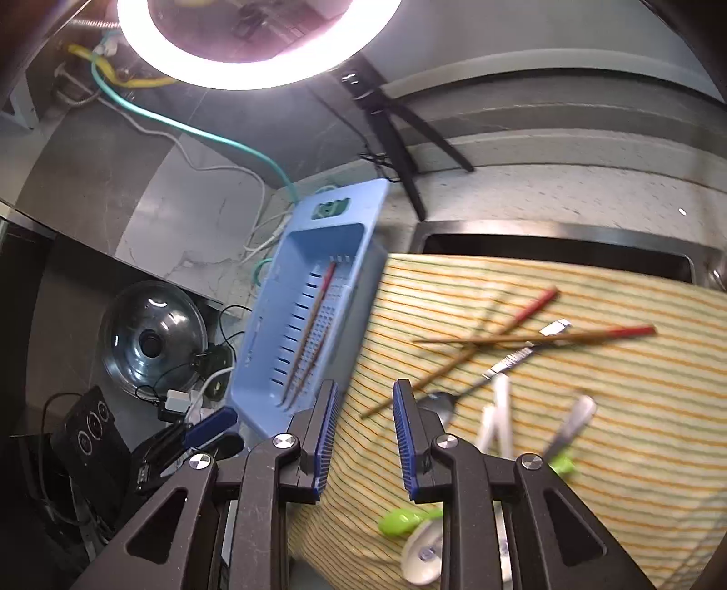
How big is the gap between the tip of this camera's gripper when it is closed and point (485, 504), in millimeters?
81

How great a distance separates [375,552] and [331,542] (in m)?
0.061

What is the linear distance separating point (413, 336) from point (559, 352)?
5.45 inches

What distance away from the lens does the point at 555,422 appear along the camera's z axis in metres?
0.167

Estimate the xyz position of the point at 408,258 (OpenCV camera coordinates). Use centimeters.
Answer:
(4.6, -6.1, 29.7)

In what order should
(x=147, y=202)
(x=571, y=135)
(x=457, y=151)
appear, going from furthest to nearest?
(x=147, y=202)
(x=457, y=151)
(x=571, y=135)

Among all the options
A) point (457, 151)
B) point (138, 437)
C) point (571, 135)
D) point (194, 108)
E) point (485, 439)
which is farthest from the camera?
point (138, 437)

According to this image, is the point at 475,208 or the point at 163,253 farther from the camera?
the point at 163,253

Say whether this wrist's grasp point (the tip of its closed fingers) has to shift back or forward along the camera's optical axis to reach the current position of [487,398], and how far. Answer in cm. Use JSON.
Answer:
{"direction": "forward", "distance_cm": 7.9}

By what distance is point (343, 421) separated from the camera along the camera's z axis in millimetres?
292

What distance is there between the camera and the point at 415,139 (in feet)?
1.100

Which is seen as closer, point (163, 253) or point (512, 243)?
point (512, 243)

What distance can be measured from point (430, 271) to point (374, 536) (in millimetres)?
278

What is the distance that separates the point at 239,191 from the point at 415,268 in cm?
47.3

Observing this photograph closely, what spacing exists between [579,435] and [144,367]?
0.819 meters

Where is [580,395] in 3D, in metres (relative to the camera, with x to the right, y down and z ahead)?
(0.163, 0.061, 0.160)

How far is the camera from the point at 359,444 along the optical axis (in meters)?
0.264

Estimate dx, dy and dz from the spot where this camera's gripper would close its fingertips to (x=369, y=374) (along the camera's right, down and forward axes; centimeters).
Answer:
(0.3, 2.5, 15.7)

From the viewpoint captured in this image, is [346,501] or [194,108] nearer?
[346,501]

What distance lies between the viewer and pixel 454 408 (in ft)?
0.731

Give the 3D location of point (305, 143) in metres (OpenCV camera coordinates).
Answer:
(-0.103, -0.295, 0.409)

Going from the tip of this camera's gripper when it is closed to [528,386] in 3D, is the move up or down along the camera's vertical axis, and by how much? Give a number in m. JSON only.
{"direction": "down", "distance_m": 0.020}

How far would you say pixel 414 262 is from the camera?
0.292 m

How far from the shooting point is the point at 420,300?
28.0 cm

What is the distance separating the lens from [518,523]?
0.053 m

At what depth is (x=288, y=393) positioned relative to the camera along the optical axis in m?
0.396

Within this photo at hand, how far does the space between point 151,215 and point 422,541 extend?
64.7 cm
